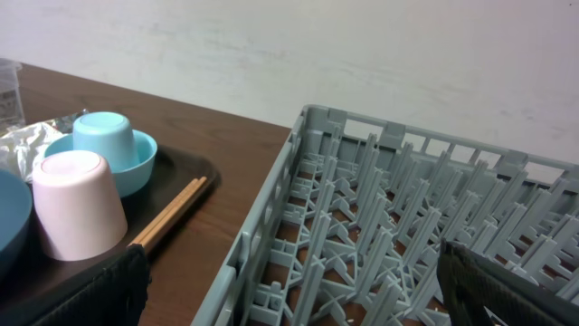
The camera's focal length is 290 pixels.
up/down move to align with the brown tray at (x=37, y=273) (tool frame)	down: 123 millimetres
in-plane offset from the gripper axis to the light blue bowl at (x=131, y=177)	left: 181 millimetres, down: 86 millimetres
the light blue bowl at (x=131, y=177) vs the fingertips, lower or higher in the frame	higher
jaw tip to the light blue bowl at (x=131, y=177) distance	302 millimetres
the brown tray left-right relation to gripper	left
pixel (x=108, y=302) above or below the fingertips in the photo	below
